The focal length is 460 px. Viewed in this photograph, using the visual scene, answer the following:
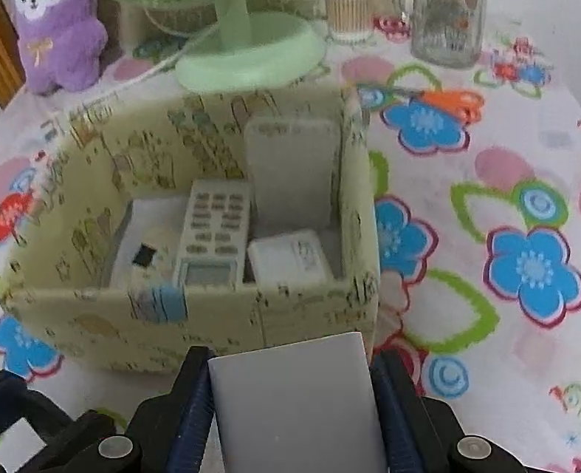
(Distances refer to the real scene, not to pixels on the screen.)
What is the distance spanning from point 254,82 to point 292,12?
17.8 centimetres

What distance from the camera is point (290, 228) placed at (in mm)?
319

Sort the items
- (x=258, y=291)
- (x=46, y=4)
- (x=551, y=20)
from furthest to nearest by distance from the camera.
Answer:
(x=551, y=20)
(x=46, y=4)
(x=258, y=291)

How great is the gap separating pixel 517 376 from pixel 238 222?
204mm

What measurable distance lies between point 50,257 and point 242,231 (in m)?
0.125

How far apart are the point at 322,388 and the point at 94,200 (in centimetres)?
25.9

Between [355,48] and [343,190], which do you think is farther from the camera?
[355,48]

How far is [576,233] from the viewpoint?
30.2 cm

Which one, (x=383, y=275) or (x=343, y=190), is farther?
(x=383, y=275)

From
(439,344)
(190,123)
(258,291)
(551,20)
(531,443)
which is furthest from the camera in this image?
(551,20)

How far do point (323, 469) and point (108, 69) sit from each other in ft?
1.902

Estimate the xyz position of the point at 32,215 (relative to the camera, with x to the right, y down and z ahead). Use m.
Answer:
(-0.154, -0.013, 0.240)

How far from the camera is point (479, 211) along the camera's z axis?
326 millimetres

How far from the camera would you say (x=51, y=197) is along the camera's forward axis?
0.256 metres

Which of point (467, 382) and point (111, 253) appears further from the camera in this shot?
point (111, 253)

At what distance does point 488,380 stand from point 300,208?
0.540 ft

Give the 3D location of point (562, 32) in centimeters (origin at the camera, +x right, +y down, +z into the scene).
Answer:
(39.9, -30.3, 53.2)

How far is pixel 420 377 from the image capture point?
0.255 meters

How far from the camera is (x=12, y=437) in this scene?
25.1 cm

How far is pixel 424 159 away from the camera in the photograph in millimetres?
366

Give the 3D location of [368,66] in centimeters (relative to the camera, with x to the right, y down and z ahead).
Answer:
(8.3, -18.4, 46.4)

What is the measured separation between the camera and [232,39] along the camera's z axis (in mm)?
466

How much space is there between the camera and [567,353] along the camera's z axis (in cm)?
24.6
